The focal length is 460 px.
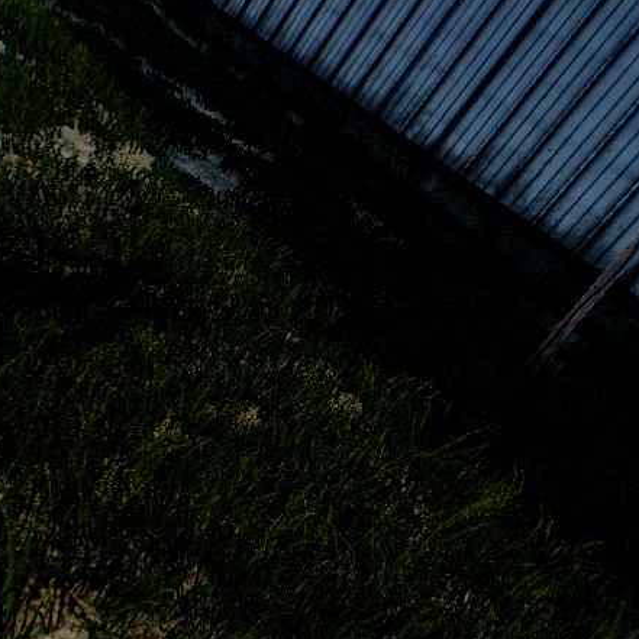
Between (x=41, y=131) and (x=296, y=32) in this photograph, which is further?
(x=296, y=32)

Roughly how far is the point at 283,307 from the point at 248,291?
566 millimetres

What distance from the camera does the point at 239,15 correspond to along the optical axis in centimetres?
2203

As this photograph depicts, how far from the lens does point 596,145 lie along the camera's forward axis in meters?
11.9

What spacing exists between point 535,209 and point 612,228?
2075mm

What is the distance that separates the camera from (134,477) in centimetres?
297

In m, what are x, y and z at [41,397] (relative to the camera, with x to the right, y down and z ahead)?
(-1.69, 0.50, 3.07)

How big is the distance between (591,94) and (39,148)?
1305cm

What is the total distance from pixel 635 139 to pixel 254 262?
10.9 metres

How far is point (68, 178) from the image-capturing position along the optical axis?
613cm

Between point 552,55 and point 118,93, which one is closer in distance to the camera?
point 118,93

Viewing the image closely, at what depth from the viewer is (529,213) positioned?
41.2 ft

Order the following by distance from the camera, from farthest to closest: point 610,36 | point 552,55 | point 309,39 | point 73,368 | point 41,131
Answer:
point 309,39
point 552,55
point 610,36
point 41,131
point 73,368

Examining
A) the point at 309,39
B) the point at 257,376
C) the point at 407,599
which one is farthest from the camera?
the point at 309,39

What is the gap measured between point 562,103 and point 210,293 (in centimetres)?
1240

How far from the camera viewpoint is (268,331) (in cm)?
467

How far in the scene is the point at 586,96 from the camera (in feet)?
40.3

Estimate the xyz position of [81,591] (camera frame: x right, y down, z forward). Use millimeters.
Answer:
(-1209, 1416, 2491)

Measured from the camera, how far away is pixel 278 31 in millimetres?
20365

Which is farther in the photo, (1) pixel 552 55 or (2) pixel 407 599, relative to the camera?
(1) pixel 552 55

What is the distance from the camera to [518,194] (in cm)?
1288

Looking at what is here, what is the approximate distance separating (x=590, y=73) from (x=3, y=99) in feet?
44.1

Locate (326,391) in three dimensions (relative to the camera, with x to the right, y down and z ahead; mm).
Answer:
(92, 712, 4472)
